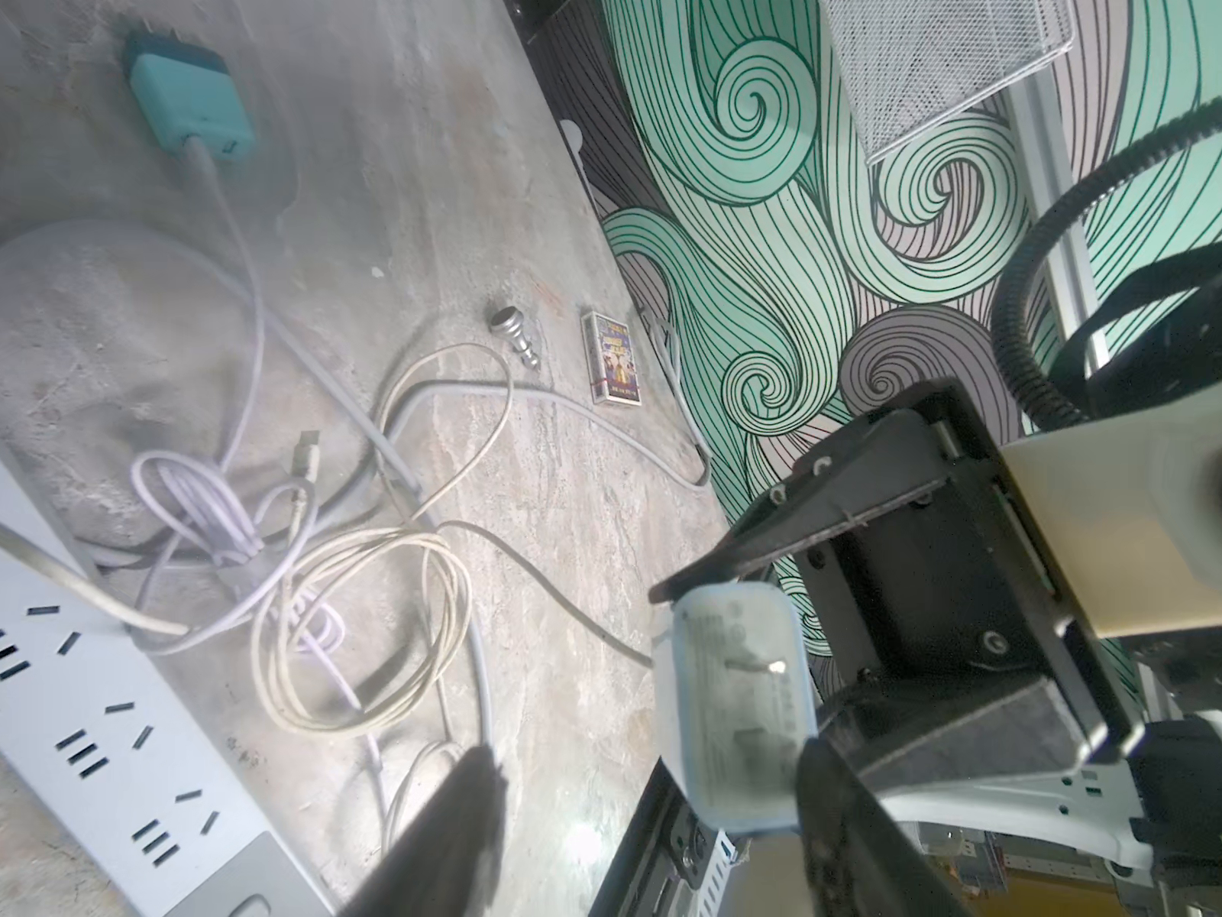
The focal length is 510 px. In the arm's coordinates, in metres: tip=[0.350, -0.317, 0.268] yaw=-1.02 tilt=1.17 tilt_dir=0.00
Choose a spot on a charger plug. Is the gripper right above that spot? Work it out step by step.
Charger plug: pixel (731, 708)
Where the gripper would land: (221, 737)
Error right in the picture ≈ 0.012 m
Error up in the picture ≈ 0.008 m
Picture right, in the arm's axes = (cos(yaw), sin(yaw)) = (cos(-1.02), sin(-1.02)) = (0.523, -0.852)
Picture up, in the arm's axes = (-sin(yaw), cos(yaw)) = (0.852, 0.523)
Move = error right · picture right + error up · picture up = 0.012 · (0.523, -0.852) + 0.008 · (0.852, 0.523) = (0.013, -0.006) m
New position = tip + move = (0.350, -0.317) + (0.013, -0.006) = (0.363, -0.323) m
Distance to move = √(0.013² + (-0.006)²) = 0.014 m
Lined up (within 0.02 m)? 0.014 < 0.02, so yes
